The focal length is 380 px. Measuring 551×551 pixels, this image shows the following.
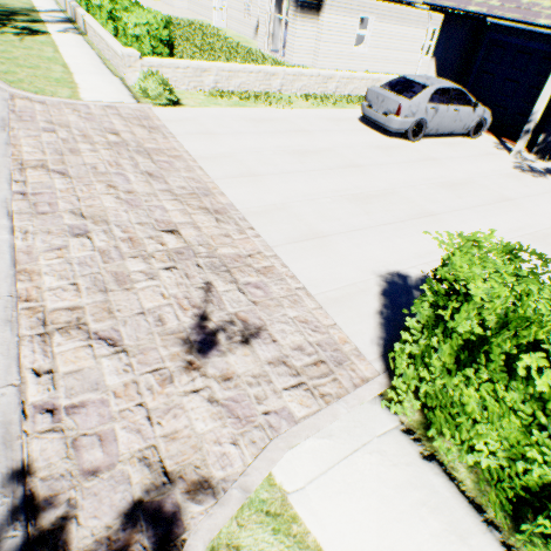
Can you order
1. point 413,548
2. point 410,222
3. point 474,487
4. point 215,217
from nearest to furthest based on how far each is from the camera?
point 413,548
point 474,487
point 215,217
point 410,222

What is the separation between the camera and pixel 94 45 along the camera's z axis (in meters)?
15.9

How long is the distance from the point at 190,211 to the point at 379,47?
19.5 meters

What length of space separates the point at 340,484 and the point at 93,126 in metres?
9.06

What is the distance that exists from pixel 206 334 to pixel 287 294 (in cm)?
127

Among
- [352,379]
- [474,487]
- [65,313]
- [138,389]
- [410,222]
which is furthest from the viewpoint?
[410,222]

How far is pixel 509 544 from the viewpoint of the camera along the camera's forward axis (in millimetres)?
2756

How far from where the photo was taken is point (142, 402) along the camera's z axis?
358 centimetres

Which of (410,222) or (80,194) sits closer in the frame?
(80,194)

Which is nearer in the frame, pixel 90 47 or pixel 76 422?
pixel 76 422

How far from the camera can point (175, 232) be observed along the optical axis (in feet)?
19.3

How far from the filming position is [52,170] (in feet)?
23.1

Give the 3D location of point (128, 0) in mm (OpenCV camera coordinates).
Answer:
(-5831, -11077, 16085)

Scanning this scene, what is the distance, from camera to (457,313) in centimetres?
286

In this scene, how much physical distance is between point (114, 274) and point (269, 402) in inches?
105

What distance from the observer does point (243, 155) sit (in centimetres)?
883

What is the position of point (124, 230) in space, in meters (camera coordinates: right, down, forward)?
(-2.17, -0.65, 5.75)

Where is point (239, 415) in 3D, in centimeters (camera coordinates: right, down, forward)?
(-32, 132, 354)

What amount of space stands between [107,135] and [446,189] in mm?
7779

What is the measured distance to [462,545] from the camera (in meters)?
2.74

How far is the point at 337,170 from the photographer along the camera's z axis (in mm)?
8799

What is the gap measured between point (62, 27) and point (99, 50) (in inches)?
185

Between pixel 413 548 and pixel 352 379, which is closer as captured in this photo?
pixel 413 548
